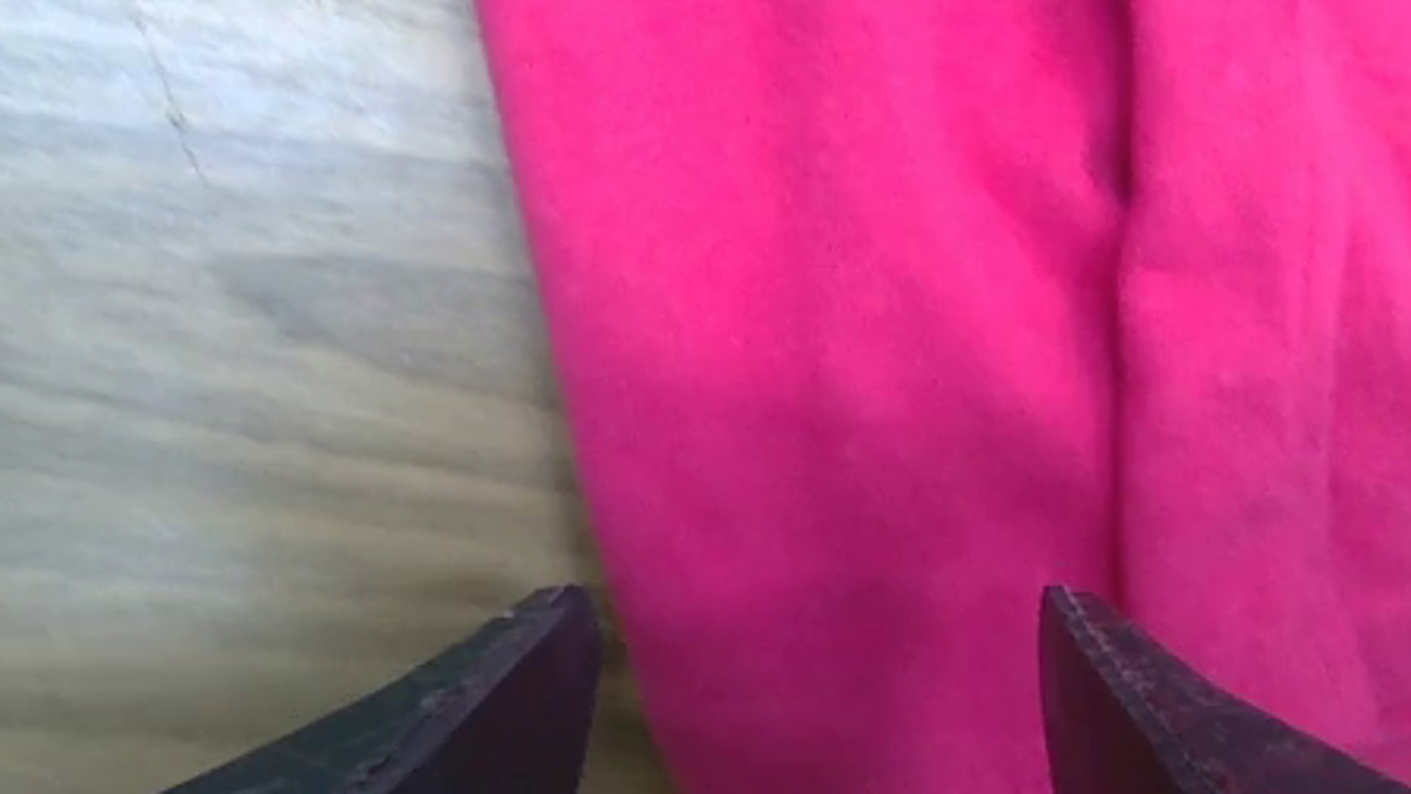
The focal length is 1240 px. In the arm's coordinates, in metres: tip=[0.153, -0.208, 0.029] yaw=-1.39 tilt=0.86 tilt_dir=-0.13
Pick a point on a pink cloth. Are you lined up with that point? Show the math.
Pink cloth: pixel (1053, 121)
Going straight down, the gripper lands at: (774, 594)
Gap right in the picture ≈ 0.040 m
Gap up in the picture ≈ 0.065 m
Picture right, in the arm's axes = (cos(yaw), sin(yaw)) = (cos(-1.39), sin(-1.39)) = (0.180, -0.984)
Picture up, in the arm's axes = (-sin(yaw), cos(yaw)) = (0.984, 0.180)
Move = gap right × picture right + gap up × picture up = 0.040 × (0.180, -0.984) + 0.065 × (0.984, 0.180) = (0.071, -0.028) m
Goal = tip + move = (0.153, -0.208) + (0.071, -0.028) = (0.224, -0.236) m
Distance to move = √(0.071² + (-0.028)²) = 0.076 m
Lined up (within 0.02 m)? 0.076 ≥ 0.02, so no
